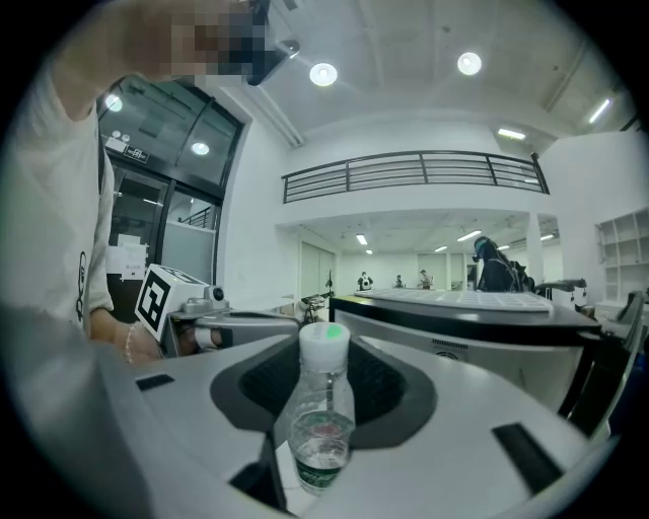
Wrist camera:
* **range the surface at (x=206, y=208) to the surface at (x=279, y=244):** 1.80 meters
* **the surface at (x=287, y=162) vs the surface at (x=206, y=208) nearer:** The surface at (x=206, y=208)
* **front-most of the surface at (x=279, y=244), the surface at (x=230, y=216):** The surface at (x=230, y=216)
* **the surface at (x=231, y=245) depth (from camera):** 2.38 meters
